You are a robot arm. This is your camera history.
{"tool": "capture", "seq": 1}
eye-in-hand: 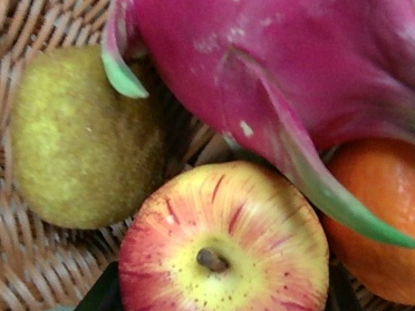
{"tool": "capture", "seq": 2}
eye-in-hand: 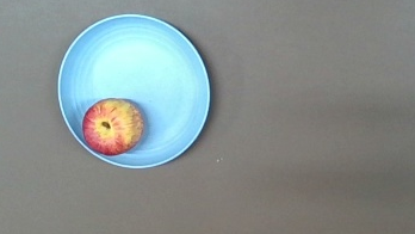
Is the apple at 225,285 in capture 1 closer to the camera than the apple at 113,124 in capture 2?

yes

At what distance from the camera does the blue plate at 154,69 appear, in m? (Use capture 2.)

around 0.611 meters

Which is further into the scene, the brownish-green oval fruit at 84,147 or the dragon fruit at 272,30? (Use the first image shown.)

the brownish-green oval fruit

